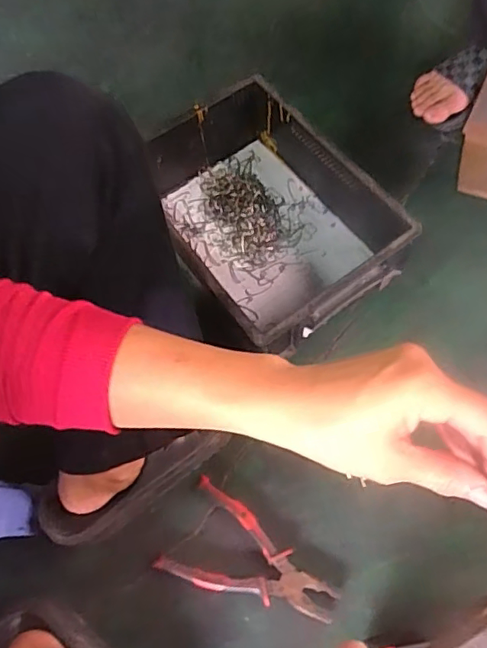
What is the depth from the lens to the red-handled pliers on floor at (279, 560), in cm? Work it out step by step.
Opposite edges: (186, 539), (332, 618)
Real span across the line of sight ≈ 18.1 cm
Span in the image = √((332 − 186)² + (618 − 539)²) = 166 px
Focal length ≈ 550 px
Distance from the camera = focal length × real span / span in the image = 550 × 18.1 / 166 = 60.0 cm
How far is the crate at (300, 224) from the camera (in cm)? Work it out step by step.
Opposite edges: (186, 112), (338, 313)
Real span across the line of sight ≈ 34.0 cm
Span in the image = √((338 − 186)² + (313 − 112)²) = 252 px
Distance from the camera = focal length × real span / span in the image = 550 × 34.0 / 252 = 74.2 cm
